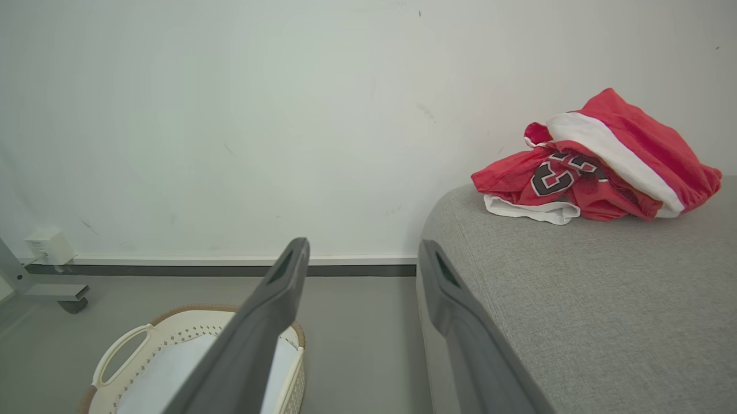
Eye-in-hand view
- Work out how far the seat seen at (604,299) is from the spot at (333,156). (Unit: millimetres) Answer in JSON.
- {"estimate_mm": 523}
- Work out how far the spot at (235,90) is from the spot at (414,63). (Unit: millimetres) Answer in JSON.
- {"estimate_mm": 353}
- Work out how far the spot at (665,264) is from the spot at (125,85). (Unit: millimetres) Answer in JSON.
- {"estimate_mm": 901}
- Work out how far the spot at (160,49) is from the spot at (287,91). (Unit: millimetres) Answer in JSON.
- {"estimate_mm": 252}
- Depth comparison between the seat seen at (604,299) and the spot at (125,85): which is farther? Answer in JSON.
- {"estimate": "spot at (125,85)"}
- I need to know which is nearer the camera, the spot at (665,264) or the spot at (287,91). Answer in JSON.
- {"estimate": "spot at (665,264)"}
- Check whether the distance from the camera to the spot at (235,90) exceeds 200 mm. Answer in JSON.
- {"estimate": true}
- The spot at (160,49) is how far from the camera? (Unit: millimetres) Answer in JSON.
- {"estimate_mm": 511}
